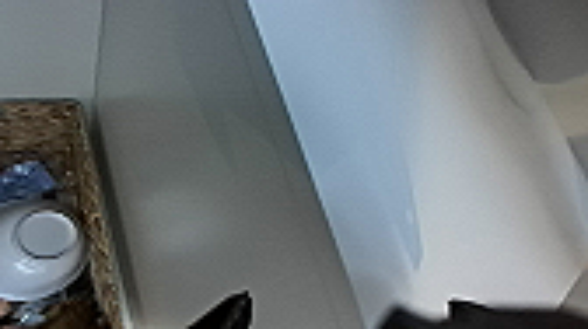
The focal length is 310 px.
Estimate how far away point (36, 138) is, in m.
0.621
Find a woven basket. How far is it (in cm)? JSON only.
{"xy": [43, 138], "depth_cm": 62.5}
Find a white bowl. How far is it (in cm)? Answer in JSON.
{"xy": [40, 236], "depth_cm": 55.1}
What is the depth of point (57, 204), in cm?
62.1
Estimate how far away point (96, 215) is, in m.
0.546
